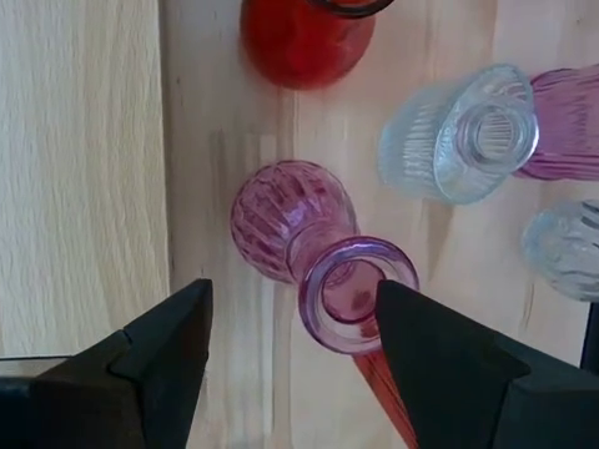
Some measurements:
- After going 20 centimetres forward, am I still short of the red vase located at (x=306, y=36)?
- no
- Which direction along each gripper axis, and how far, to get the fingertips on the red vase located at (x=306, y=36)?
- The hand-frame displacement from the fingertips to the red vase located at (x=306, y=36) is 0.8 centimetres right, 7.4 centimetres up and 9.6 centimetres forward.
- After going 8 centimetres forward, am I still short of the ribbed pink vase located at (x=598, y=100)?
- yes
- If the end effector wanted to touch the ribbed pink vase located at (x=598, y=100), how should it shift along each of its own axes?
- It's 14.3 centimetres right, 4.8 centimetres up and 9.6 centimetres forward in the gripper's frame.
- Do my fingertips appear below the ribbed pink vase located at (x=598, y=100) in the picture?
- Yes.
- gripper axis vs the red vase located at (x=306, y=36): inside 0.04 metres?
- no
